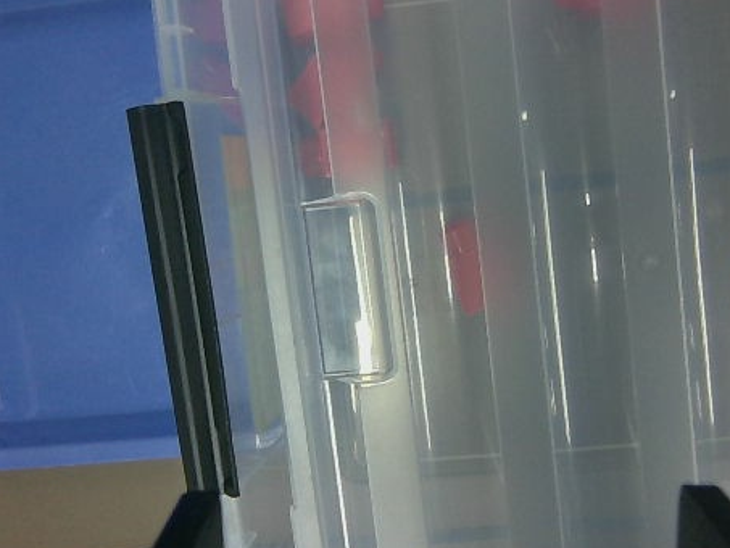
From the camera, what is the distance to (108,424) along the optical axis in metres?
0.527

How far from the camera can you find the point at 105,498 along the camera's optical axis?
0.543 metres

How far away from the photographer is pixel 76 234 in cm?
51.6

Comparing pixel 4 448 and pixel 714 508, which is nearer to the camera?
pixel 714 508

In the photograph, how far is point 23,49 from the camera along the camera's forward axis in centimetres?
50.0

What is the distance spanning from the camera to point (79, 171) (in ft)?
1.671

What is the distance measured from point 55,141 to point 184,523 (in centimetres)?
43.5

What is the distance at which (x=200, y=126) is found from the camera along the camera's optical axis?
33.1 cm

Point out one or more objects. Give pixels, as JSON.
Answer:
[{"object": "lid", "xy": [593, 331]}]

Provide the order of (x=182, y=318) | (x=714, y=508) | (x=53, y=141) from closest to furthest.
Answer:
1. (x=714, y=508)
2. (x=182, y=318)
3. (x=53, y=141)

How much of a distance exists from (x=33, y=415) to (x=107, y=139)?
0.662 ft

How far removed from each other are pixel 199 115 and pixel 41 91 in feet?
0.761

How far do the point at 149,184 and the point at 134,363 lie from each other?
0.235m

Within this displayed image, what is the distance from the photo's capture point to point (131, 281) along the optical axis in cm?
51.7

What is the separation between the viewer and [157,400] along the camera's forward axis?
52.8 cm

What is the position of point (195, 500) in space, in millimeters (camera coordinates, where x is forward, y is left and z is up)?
(142, 31, -42)

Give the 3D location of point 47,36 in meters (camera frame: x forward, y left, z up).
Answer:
(0.497, 0.211, 0.159)

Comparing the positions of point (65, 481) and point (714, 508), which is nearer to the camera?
point (714, 508)
